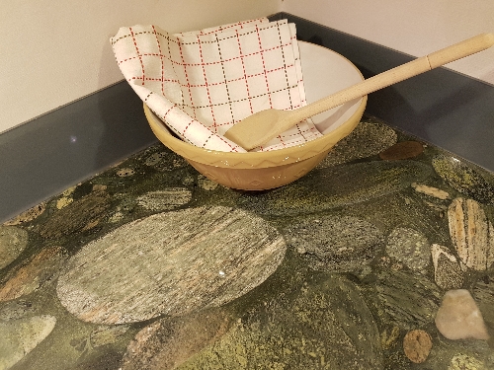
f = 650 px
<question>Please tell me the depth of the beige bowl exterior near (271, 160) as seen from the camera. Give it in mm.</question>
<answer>Roughly 751 mm.</answer>
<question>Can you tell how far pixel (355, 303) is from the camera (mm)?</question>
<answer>Roughly 747 mm.</answer>
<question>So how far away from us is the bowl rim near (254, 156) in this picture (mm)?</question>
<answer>Roughly 746 mm.</answer>
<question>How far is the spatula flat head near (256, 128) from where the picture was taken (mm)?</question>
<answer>Roughly 859 mm.</answer>
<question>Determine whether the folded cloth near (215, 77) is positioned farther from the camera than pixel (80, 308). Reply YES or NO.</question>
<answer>YES.</answer>
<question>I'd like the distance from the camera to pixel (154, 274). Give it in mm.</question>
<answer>Roughly 788 mm.</answer>
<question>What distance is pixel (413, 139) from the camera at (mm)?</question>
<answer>Roughly 961 mm.</answer>
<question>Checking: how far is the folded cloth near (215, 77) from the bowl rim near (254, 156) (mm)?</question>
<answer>Roughly 222 mm.</answer>
